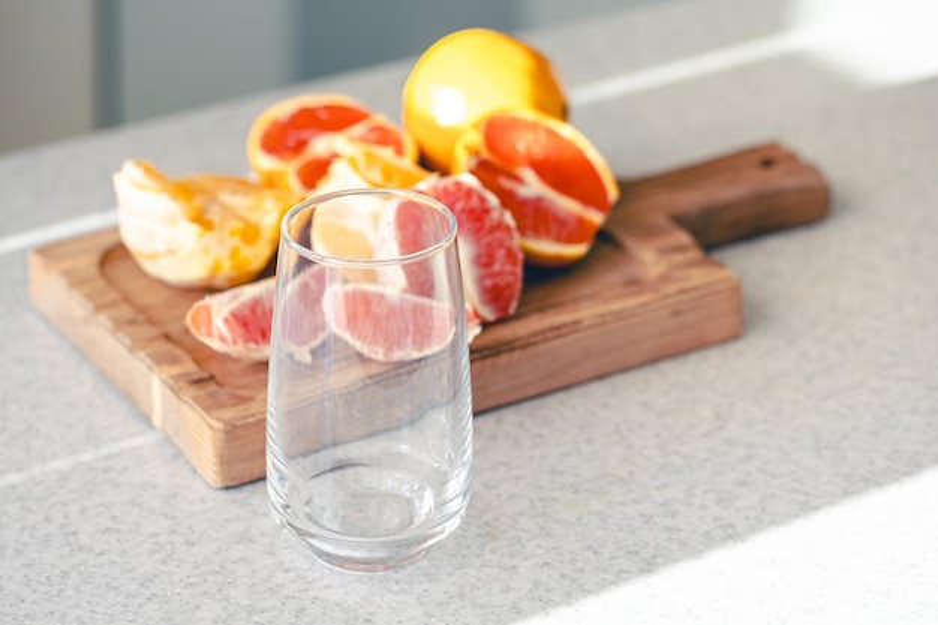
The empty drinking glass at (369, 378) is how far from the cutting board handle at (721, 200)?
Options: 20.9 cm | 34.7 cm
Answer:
34.7 cm
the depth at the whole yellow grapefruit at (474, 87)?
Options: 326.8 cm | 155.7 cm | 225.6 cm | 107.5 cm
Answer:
107.5 cm
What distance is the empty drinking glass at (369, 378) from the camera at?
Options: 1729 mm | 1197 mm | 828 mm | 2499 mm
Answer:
828 mm
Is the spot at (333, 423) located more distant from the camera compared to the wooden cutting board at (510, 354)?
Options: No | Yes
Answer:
No
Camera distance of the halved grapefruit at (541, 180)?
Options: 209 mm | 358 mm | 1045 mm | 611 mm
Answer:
1045 mm
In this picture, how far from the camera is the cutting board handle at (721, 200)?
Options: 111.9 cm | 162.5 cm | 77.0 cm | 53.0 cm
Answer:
111.9 cm
